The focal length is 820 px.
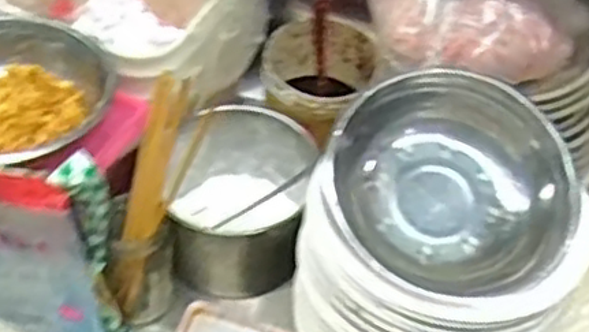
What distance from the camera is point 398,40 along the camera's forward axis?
64.6 centimetres

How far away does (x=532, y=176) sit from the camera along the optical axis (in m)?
0.63

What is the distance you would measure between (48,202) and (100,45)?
0.866ft

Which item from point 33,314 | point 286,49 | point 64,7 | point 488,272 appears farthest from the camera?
point 286,49

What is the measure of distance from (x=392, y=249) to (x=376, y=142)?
8.3cm

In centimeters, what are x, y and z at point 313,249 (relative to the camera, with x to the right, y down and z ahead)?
(1.4, 6.3, 62.8)

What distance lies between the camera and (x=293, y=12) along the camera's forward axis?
1060 mm

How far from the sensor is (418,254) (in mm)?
633

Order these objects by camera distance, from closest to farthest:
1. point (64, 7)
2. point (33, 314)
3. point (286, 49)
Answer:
point (33, 314) → point (64, 7) → point (286, 49)

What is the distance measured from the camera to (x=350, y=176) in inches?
24.87

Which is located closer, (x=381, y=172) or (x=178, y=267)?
(x=381, y=172)

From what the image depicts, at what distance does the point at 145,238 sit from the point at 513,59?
33.7cm

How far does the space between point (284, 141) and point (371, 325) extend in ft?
0.80

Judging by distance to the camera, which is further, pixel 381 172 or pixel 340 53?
pixel 340 53

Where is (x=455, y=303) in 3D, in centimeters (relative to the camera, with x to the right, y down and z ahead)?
(11.1, 9.5, 58.2)

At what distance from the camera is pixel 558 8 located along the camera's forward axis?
0.75 m

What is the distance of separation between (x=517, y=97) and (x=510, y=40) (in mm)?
54

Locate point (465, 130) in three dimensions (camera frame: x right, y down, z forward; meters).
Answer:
(0.133, -0.028, 0.653)

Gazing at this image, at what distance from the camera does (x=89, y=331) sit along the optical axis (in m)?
0.55

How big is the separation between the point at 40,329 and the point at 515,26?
424mm

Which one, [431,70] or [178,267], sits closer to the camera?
[431,70]

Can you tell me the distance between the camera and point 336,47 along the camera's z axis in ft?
2.76

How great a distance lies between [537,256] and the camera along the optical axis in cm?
59.9
